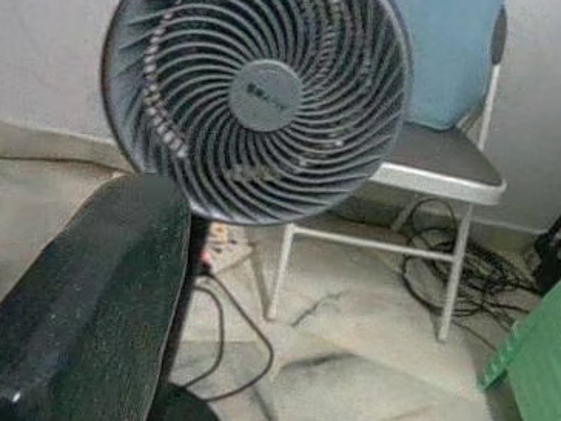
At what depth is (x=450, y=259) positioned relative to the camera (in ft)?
4.38

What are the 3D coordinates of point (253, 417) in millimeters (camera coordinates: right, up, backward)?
(-42, -338, -1059)

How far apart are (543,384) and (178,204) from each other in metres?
1.15

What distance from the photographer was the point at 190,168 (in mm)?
553

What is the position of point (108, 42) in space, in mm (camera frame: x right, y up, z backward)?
(-132, 130, -495)

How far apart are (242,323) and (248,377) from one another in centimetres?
12.3

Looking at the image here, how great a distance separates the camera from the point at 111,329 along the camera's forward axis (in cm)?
7.1

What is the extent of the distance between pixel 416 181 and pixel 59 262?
1084 mm

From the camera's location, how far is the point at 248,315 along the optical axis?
1.23 m

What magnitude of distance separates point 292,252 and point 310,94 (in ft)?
3.00

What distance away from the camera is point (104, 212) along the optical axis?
0.276ft

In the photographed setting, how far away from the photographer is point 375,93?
54.1 cm

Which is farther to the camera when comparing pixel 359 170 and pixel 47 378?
pixel 359 170

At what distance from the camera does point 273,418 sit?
3.502 ft

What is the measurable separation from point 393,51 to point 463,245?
88.3 centimetres

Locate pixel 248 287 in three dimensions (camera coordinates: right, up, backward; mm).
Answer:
(-61, -155, -1291)

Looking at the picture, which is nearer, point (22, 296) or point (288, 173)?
point (22, 296)

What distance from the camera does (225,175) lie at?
0.56 meters

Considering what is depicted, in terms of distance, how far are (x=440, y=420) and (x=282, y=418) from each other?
1.024 feet

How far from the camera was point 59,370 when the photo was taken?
6.0 cm

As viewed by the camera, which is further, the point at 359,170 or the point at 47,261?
the point at 359,170
